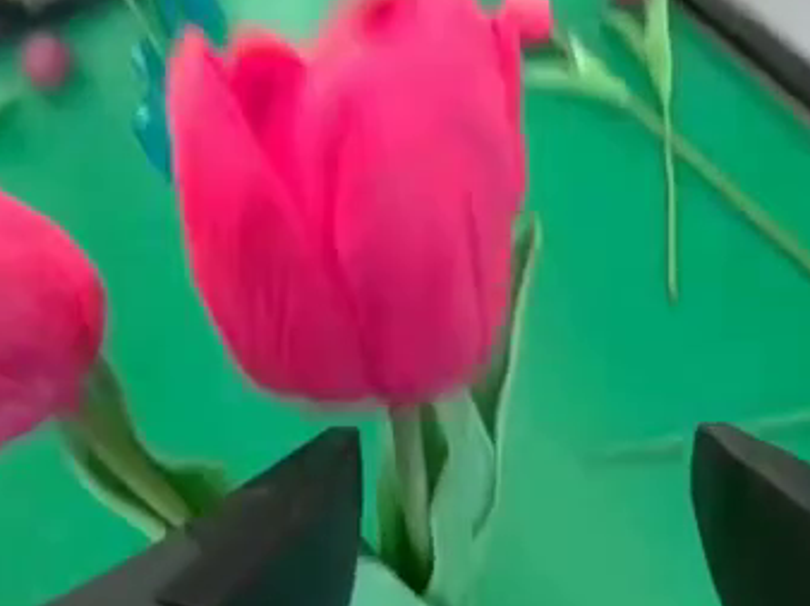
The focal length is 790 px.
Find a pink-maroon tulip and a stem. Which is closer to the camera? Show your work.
Pink-maroon tulip: at (348, 140), depth ≈ 9.6 cm
Stem: at (413, 446), depth ≈ 12.9 cm
Depths: 9.6 < 12.9
Closer to the camera: pink-maroon tulip
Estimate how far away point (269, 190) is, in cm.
9.4
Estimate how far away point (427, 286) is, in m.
0.10
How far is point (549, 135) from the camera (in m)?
0.55
